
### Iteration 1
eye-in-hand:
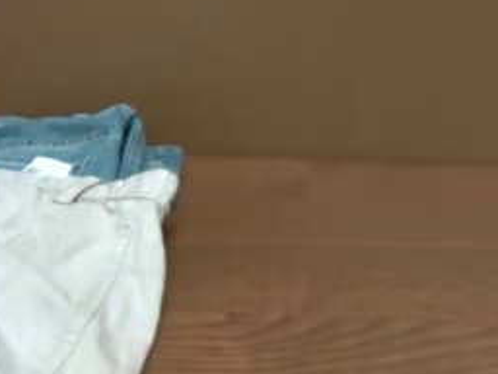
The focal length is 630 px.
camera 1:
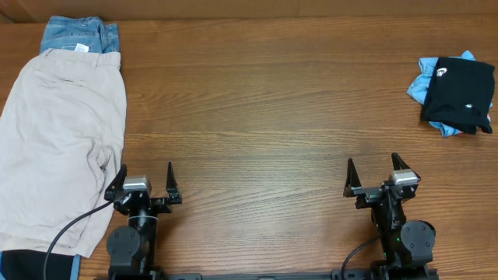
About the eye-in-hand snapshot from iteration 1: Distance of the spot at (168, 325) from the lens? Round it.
40 cm.

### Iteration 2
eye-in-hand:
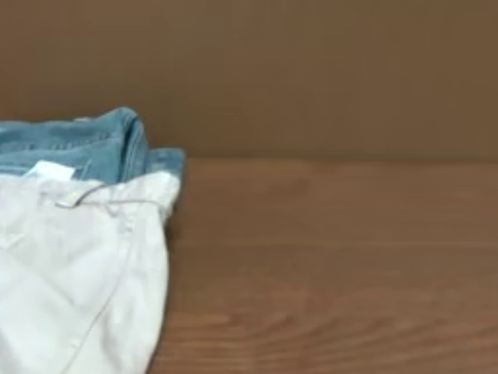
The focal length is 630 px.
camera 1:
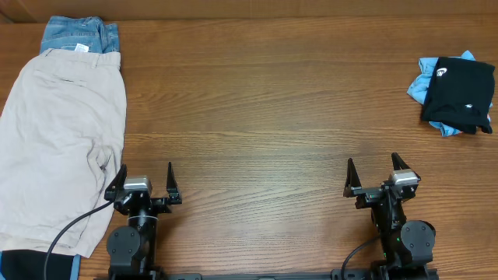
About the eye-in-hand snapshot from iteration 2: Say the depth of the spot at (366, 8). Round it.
56 cm.
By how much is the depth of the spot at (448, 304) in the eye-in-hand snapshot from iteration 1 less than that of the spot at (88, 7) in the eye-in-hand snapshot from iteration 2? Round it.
21 cm.
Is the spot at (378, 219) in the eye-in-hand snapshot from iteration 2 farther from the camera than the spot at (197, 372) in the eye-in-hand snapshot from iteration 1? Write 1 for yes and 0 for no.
1
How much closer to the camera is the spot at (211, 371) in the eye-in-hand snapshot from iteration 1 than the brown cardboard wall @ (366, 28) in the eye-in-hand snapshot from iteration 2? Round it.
21 cm.
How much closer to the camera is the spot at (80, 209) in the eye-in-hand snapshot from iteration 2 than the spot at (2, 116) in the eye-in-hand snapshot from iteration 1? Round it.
22 cm.
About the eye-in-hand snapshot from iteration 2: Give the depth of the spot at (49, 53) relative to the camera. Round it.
64 cm.
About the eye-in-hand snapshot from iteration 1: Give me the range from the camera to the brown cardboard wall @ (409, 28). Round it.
55 cm.
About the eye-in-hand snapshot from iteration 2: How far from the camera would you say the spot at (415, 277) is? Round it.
43 cm.
